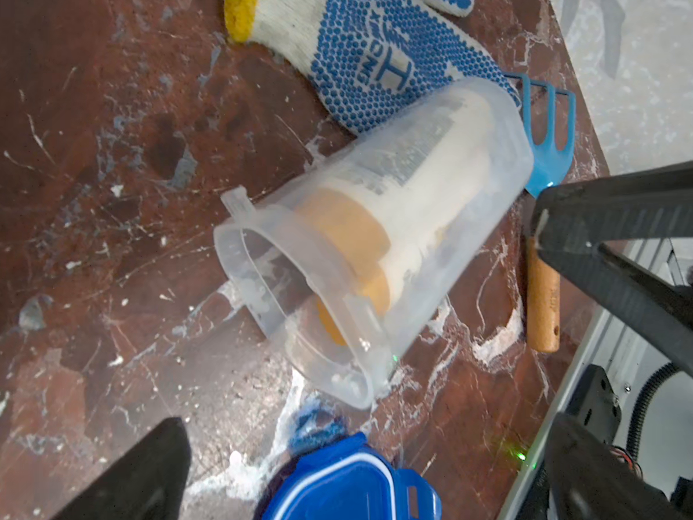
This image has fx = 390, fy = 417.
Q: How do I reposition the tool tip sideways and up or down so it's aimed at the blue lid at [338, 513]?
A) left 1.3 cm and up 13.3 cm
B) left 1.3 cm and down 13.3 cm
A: B) left 1.3 cm and down 13.3 cm
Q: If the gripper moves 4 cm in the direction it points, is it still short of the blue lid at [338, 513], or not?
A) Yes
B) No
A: A) Yes
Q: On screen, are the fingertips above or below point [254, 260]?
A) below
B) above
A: A) below
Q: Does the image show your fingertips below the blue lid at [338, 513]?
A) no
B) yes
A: A) no
